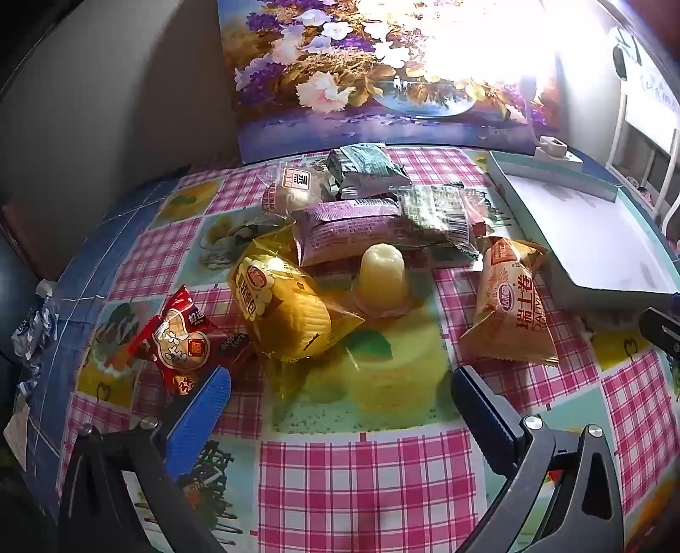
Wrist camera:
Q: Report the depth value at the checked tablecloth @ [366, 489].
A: I'd say 0.113 metres.
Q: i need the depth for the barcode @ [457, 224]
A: It's 0.171 metres away.
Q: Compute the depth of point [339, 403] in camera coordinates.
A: Roughly 0.148 metres.
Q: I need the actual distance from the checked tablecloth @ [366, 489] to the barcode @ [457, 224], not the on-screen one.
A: They're about 0.182 metres apart.
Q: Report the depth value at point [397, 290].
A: It's about 0.171 metres away.
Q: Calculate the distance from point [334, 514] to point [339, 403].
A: Approximately 0.070 metres.
